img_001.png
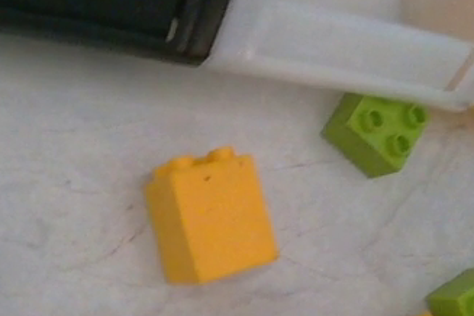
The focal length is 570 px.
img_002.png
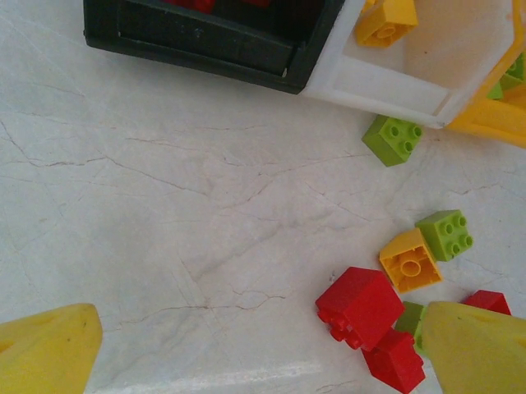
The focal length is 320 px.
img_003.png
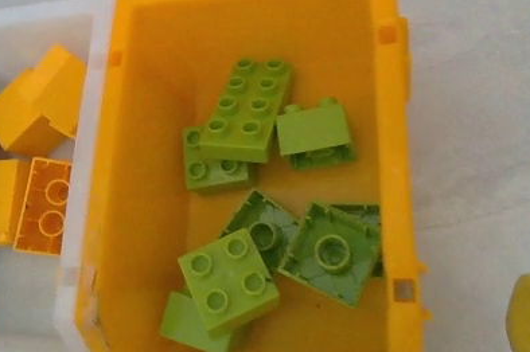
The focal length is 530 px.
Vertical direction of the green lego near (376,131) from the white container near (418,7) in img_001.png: down
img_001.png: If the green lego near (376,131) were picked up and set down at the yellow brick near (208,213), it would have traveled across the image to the left.
